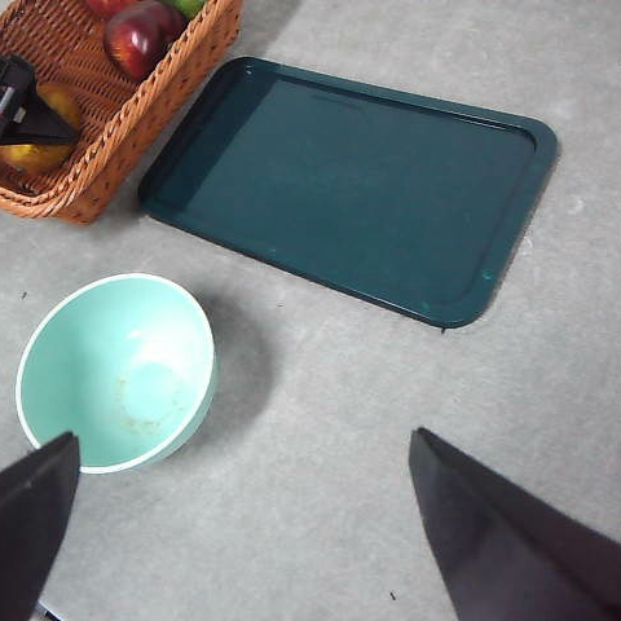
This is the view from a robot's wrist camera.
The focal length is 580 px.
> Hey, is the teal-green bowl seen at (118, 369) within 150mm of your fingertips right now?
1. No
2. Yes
1
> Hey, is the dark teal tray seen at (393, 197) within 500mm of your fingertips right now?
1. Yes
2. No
1
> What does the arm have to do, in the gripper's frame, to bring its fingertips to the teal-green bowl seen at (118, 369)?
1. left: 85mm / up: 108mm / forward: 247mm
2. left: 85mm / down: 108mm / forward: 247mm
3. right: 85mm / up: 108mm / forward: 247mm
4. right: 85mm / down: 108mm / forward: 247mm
2
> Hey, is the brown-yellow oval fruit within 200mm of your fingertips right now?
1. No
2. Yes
1
